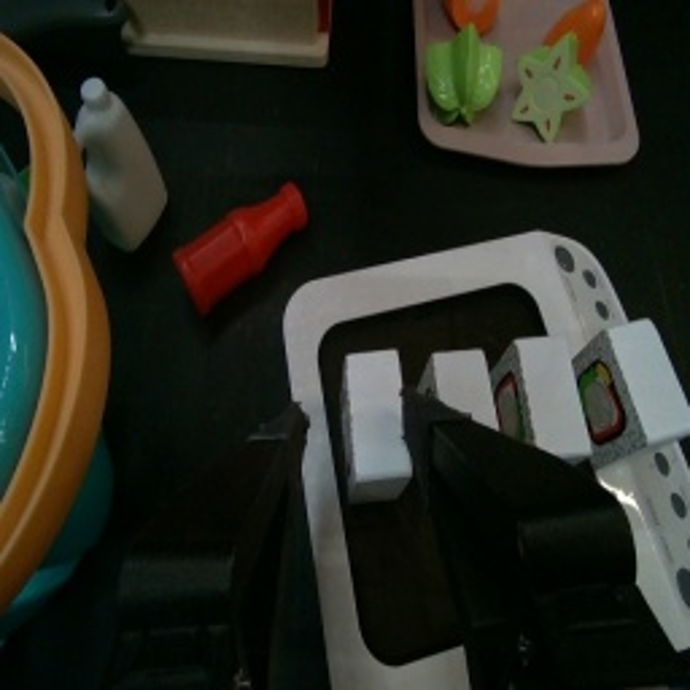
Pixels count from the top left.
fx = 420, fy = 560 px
Measure the straight-line distance from the point at (12, 411) to the white bottle near (114, 165). (Unit: cm) Leave out the unit.
Answer:
15.2
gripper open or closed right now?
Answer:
It's open, with a clear gap between the two fingers.
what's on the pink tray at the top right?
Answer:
green and orange toy food pieces
whats closer to the camera the point at (618, 343) or the red bottle near (243, 246)
Answer:
point at (618, 343)
Who's farther from the camera here, the white tray near (553, 295) or the point at (653, 179)?
Answer:
point at (653, 179)
Could you tell me how far apart the red bottle near (243, 246) and the white tray near (553, 295) really are, in cm? Leave out the unit.
Answer:
15.8
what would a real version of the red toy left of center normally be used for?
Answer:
It's a bottle, so it would hold a liquid such as a drink or sauce.
